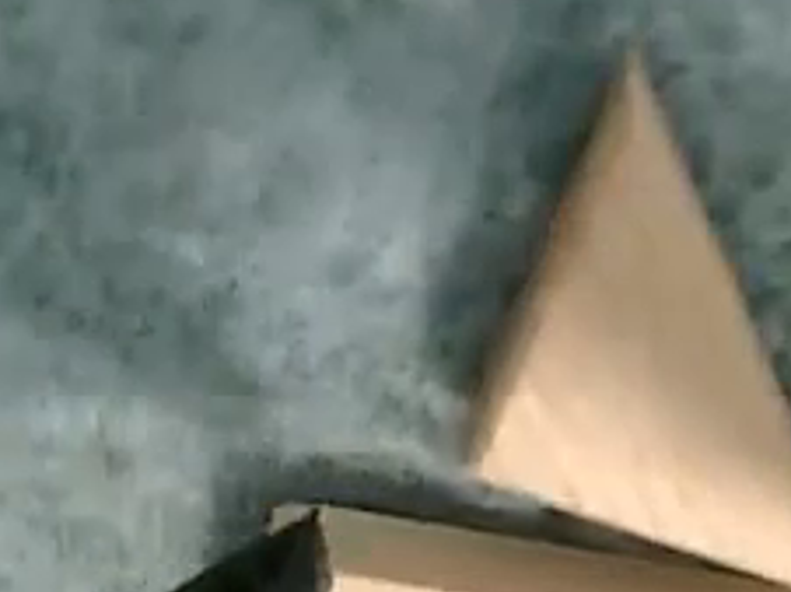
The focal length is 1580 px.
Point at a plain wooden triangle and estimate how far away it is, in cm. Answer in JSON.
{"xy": [638, 359], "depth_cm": 12.8}
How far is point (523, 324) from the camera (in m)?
0.129
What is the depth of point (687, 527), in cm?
13.4
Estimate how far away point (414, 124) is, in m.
0.126
